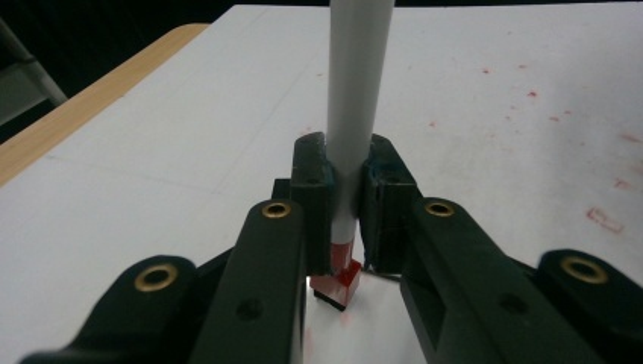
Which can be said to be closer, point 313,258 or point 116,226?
point 313,258

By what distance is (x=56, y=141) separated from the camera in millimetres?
268

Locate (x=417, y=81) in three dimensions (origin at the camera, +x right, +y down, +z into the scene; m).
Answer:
(0.072, -0.076, 0.246)

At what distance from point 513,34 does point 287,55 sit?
19.6 centimetres

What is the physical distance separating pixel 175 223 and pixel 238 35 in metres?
0.248

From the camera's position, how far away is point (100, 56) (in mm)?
1560

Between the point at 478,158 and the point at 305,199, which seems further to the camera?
the point at 478,158

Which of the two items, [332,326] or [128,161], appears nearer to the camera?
[332,326]

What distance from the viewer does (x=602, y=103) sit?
202mm

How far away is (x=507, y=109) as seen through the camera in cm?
21.1

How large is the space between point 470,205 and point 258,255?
0.134m

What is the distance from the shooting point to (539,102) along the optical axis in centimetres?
21.1

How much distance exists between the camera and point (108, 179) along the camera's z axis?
21.3 centimetres

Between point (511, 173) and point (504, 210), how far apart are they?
2.7 centimetres

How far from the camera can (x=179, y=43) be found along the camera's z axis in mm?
386

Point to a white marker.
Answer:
(357, 114)

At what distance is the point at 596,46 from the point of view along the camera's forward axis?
24.7 cm

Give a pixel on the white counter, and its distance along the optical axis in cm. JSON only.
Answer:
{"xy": [152, 152], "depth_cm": 22.8}

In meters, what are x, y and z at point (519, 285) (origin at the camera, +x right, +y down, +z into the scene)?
(0.031, 0.016, 0.052)
